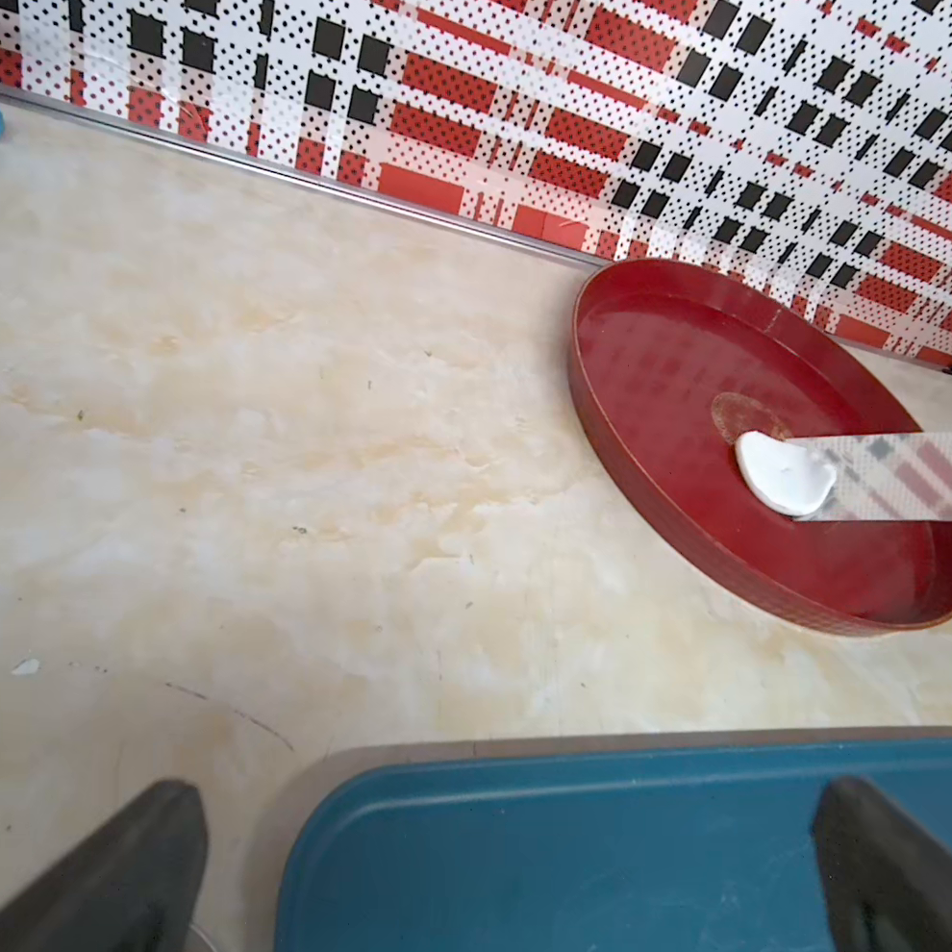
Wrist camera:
Say whether the arm needs to shift left or right to align with the blue tray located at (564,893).
right
The blue tray is how far from the camera?
about 215 mm
